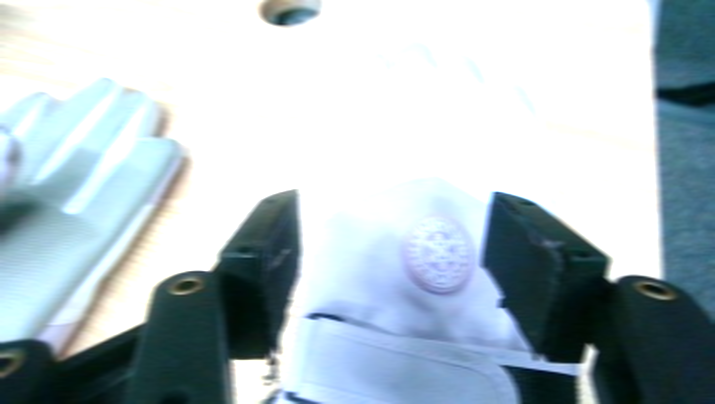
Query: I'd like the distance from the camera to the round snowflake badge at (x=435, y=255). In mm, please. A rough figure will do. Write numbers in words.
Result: One hundred forty-two millimetres
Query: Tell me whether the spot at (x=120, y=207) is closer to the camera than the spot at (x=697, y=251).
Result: Yes
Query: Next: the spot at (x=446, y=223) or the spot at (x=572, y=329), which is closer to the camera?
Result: The spot at (x=572, y=329)
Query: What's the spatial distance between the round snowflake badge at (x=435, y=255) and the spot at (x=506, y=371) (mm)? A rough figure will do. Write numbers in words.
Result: Forty-six millimetres
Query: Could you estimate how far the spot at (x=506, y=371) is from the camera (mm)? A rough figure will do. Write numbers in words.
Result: One hundred twenty millimetres
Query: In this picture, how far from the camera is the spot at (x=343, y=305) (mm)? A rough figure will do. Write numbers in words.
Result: One hundred thirty-five millimetres
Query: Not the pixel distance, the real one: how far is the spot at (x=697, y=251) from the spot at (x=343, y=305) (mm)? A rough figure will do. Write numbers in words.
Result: Nine hundred ninety millimetres
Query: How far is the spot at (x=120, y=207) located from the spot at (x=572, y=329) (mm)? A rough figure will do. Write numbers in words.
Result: One hundred ninety millimetres
